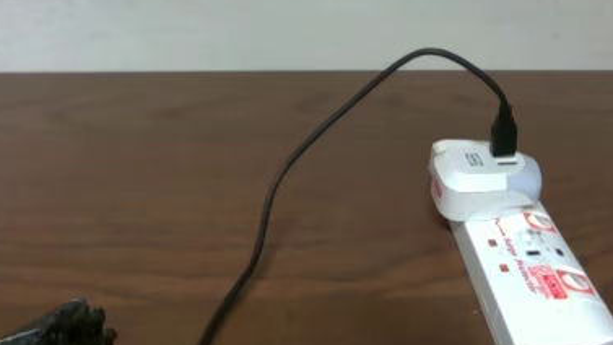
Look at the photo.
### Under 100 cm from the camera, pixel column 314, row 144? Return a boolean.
True

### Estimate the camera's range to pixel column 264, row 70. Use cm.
62.1 cm from the camera.

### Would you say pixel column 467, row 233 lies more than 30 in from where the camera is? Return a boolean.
False

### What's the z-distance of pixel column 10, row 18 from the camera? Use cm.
Roughly 58.7 cm.

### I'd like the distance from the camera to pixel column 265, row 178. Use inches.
About 17.0 in from the camera.

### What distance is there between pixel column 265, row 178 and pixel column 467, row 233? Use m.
roughly 0.171 m

